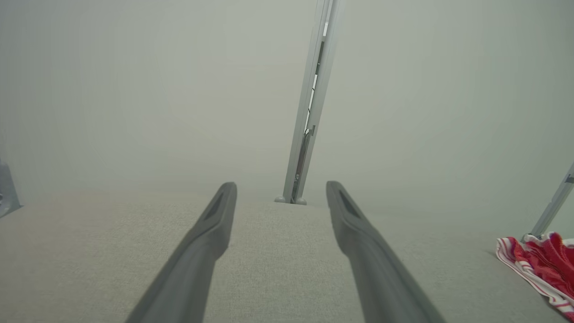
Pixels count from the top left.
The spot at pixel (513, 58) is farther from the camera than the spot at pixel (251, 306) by 447mm.
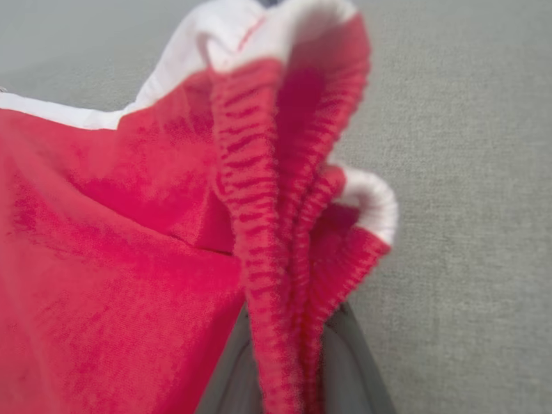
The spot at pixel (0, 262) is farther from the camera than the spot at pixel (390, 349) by 64mm.
